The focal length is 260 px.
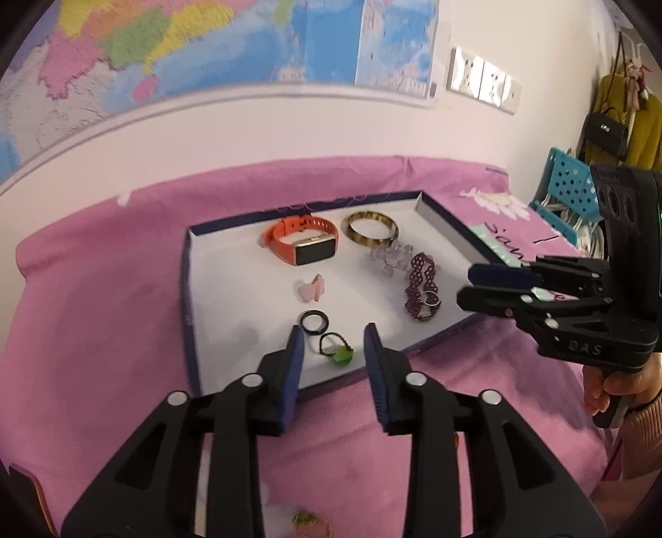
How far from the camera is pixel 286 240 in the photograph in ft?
0.868

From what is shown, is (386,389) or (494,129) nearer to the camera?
(386,389)

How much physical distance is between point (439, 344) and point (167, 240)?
12.21 inches

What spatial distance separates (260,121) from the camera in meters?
0.282

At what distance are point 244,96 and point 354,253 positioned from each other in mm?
238

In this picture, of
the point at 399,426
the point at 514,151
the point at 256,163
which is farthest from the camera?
the point at 514,151

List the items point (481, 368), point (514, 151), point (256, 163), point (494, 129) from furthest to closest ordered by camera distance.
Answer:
point (514, 151) → point (494, 129) → point (256, 163) → point (481, 368)

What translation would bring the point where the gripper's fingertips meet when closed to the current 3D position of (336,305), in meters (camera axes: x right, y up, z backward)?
(0.003, 0.003, -0.080)

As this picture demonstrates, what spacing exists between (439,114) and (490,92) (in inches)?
6.17

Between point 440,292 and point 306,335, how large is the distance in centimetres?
13.4

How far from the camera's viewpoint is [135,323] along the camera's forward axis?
0.171 m

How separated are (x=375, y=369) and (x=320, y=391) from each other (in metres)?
0.066

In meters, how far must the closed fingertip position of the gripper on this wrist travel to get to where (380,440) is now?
0.082

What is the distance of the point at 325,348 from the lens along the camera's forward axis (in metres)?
0.181

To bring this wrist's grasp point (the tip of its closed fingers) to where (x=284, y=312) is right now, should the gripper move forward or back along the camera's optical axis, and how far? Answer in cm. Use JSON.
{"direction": "forward", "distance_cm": 7.0}

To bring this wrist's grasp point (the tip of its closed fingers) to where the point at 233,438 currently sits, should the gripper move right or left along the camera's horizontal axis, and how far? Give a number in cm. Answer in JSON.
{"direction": "left", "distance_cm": 2.5}

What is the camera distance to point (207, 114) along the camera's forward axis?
246 mm

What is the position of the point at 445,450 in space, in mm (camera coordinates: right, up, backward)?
(28, -45, -46)

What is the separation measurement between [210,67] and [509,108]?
59.4 centimetres

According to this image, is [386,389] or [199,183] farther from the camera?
[199,183]

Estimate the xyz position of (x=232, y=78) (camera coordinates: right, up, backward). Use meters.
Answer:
(-0.121, 0.228, -0.226)

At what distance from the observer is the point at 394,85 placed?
30.4 cm

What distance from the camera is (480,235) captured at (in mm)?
317

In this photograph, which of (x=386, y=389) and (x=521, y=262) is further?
(x=521, y=262)

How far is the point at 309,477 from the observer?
113 mm

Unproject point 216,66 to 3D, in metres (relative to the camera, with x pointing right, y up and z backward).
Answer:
(-0.138, 0.238, -0.208)

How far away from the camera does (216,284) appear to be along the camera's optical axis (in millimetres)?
212
